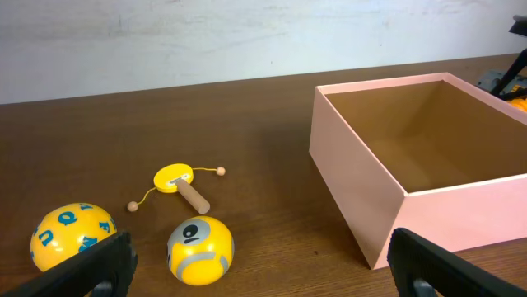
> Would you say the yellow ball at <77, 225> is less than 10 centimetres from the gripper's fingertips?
No
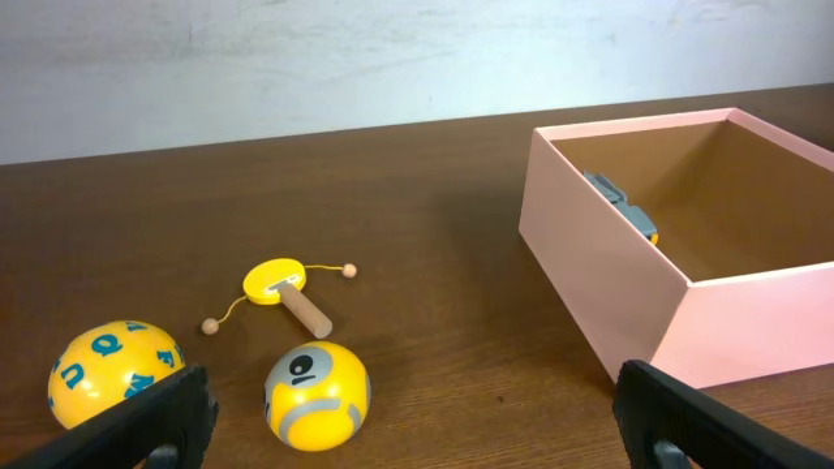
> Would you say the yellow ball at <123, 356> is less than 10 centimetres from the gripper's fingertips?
No
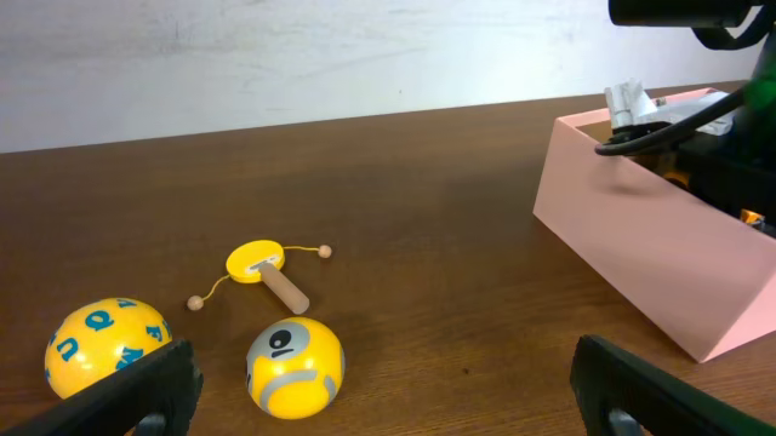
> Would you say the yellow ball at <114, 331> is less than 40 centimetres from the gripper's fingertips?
Yes
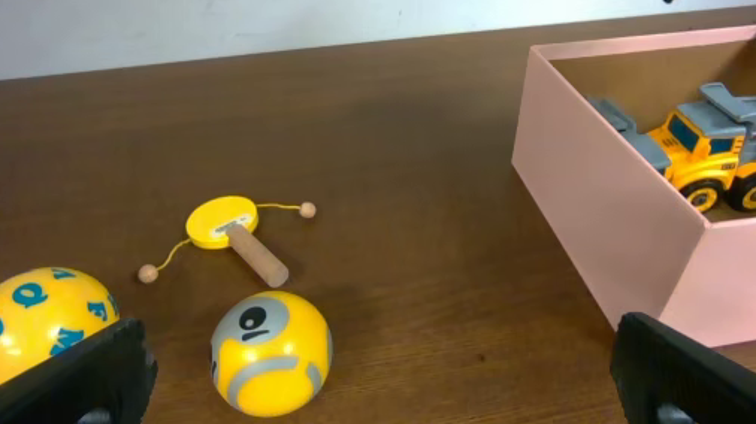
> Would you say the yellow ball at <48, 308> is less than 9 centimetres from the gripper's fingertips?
No
